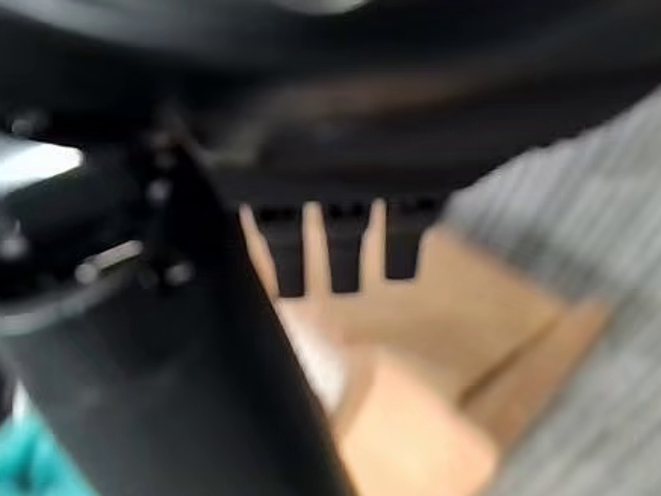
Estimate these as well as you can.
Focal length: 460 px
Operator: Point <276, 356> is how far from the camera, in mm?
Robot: 60mm
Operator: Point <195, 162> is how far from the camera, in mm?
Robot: 60mm
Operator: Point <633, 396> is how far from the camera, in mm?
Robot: 629mm
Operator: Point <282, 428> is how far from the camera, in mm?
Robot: 60mm
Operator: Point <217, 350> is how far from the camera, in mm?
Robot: 53mm
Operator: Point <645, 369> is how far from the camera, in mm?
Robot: 615mm
